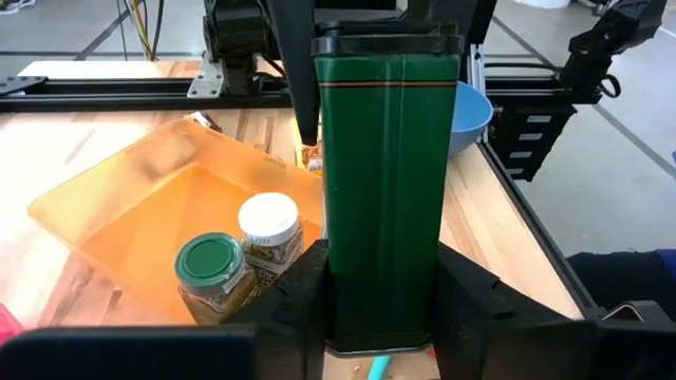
Q: By how much does the camera's distance to the orange bin at (128, 201) exceed its distance to the tall green tin at (386, 190) in inches?
A: About 12.7 inches.
Q: How far from the camera would you say the point at (113, 32) is in inches?
A: About 112.6 inches.
Q: What's the depth to the point at (483, 107) in inches?
A: About 18.8 inches.
Q: Which of the point at (385, 269) and the point at (519, 49) is at the greater distance from the camera?
A: The point at (519, 49).
